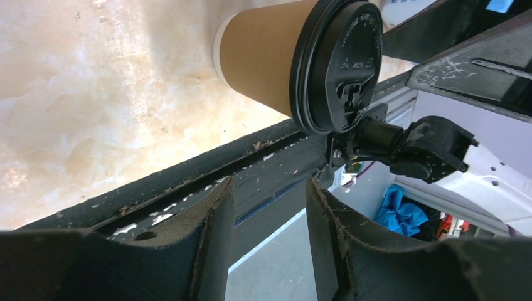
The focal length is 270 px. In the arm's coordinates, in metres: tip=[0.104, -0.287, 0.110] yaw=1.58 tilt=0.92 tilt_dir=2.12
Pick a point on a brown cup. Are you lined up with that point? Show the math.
Brown cup: at (257, 34)
Spot straight below the gripper: (173, 138)
Offset right in the image ≈ 0.041 m
Offset up in the image ≈ 0.074 m
Image right, in the arm's axes = (cos(yaw), sin(yaw)) = (cos(1.58), sin(1.58)) = (-0.009, 1.000)
Image up, in the arm's axes = (-sin(yaw), cos(yaw)) = (-1.000, -0.009)
Move = offset right × image right + offset up × image up = 0.041 × (-0.009, 1.000) + 0.074 × (-1.000, -0.009) = (-0.074, 0.040) m
Target = tip + move = (0.104, -0.287) + (-0.074, 0.040) = (0.030, -0.247) m
Length of the move = √((-0.074)² + 0.040²) = 0.084 m
Lined up (within 0.02 m)? 0.084 ≥ 0.02, so no
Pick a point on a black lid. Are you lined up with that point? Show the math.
Black lid: at (337, 61)
Spot straight below the gripper: (173, 138)
Offset right in the image ≈ 0.045 m
Offset up in the image ≈ 0.062 m
Image right, in the arm's axes = (cos(yaw), sin(yaw)) = (cos(1.58), sin(1.58)) = (-0.009, 1.000)
Image up, in the arm's axes = (-sin(yaw), cos(yaw)) = (-1.000, -0.009)
Move = offset right × image right + offset up × image up = 0.045 × (-0.009, 1.000) + 0.062 × (-1.000, -0.009) = (-0.062, 0.044) m
Target = tip + move = (0.104, -0.287) + (-0.062, 0.044) = (0.042, -0.243) m
Length of the move = √((-0.062)² + 0.044²) = 0.076 m
Lined up (within 0.02 m)? 0.076 ≥ 0.02, so no
